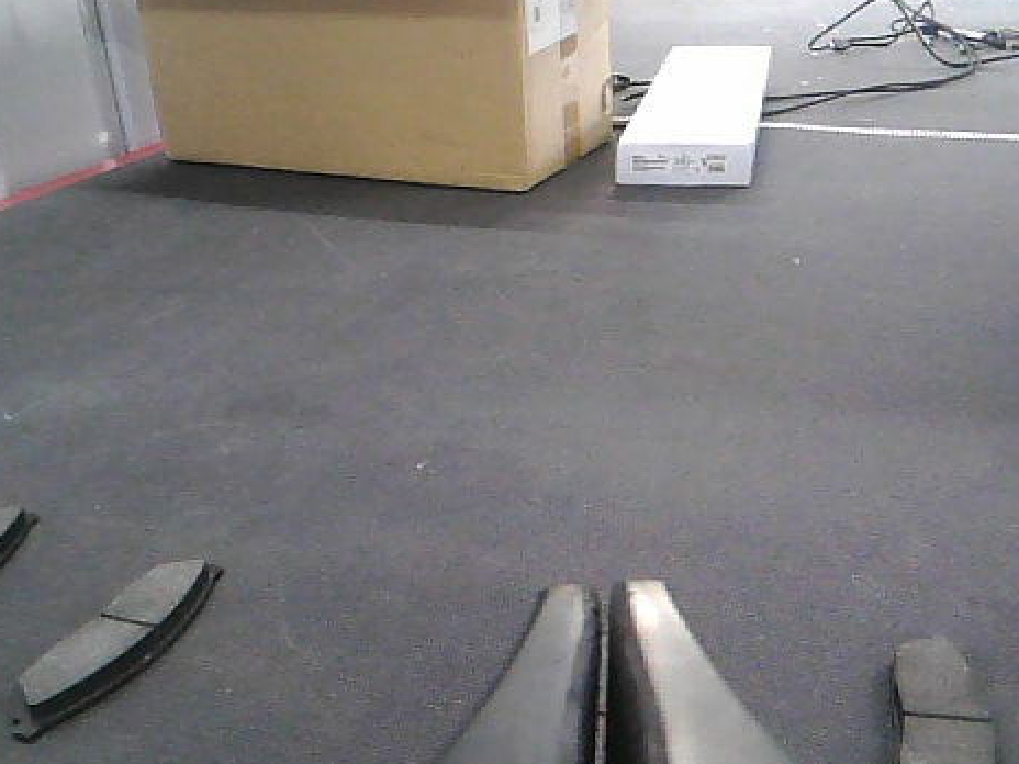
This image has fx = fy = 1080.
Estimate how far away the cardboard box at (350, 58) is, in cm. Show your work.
Real size ≈ 50.2 cm
Endpoints: (147, 58), (606, 60)
Size in pixels = √((606 − 147)² + (60 − 58)²) = 459 px
Depth = focal length × real size ÷ size in pixels = 1080 × 50.2 ÷ 459 = 118.1 cm
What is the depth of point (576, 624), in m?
0.12
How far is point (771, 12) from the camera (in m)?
2.36
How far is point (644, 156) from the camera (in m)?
1.11
